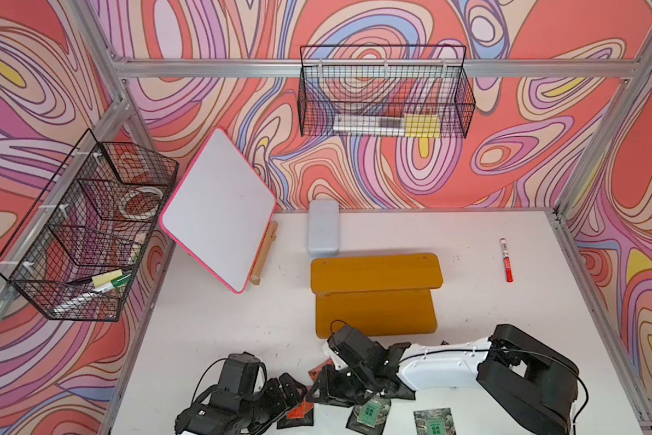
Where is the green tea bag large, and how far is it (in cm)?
(436, 433), 82.1 cm
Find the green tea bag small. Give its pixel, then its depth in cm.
(369, 419), 83.6 cm
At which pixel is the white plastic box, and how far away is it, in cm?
(323, 214), 119.5 cm
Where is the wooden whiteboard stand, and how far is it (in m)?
(271, 236), 1.093 m
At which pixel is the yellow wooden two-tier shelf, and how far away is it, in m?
(381, 295), 1.027 m
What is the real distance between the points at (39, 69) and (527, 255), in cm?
117.2
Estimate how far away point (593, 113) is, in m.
1.024
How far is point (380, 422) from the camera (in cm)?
83.6
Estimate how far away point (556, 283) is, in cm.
107.6
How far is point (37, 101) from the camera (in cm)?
71.1
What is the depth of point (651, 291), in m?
0.892
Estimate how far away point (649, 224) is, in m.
0.900
